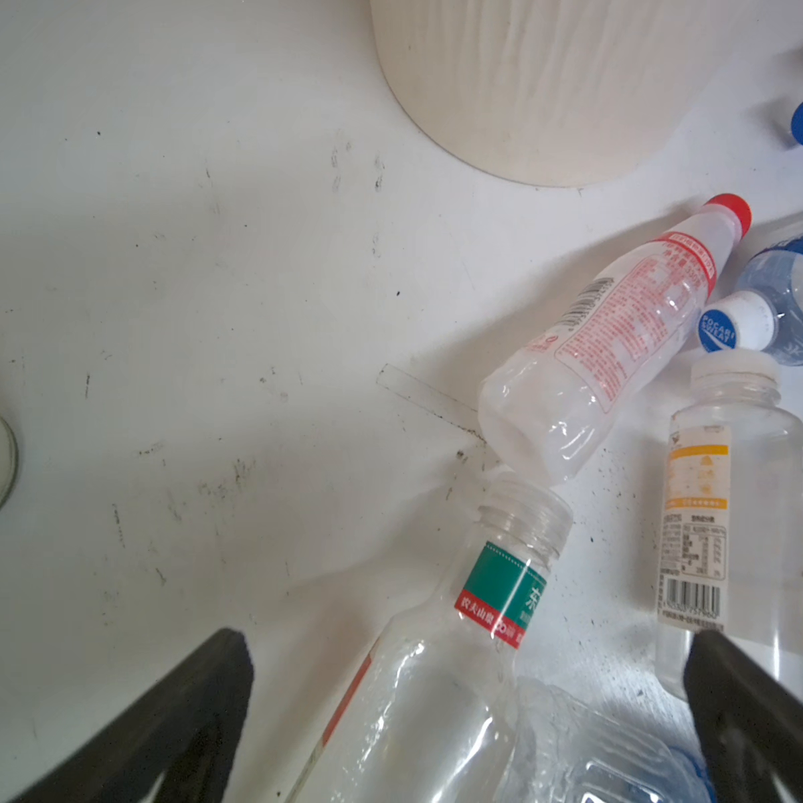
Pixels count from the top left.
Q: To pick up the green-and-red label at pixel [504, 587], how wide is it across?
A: 2.9 cm
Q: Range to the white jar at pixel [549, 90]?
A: 21.8 cm
